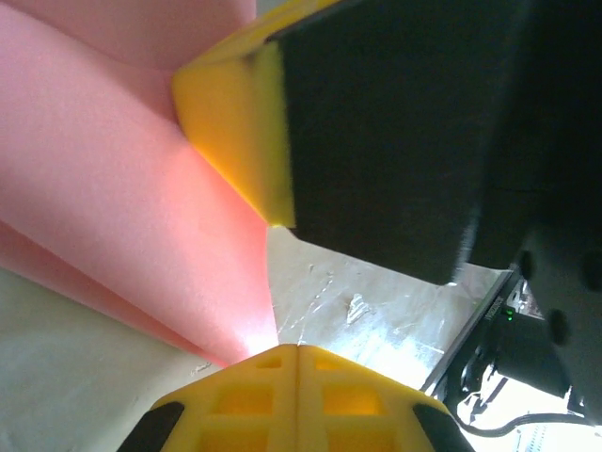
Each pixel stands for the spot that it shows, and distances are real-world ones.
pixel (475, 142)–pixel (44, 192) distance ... 8 centimetres
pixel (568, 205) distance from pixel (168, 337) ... 9 centimetres
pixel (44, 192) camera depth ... 7 centimetres
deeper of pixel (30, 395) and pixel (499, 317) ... pixel (499, 317)
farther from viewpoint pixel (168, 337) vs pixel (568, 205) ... pixel (168, 337)
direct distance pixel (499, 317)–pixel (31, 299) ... 38 centimetres
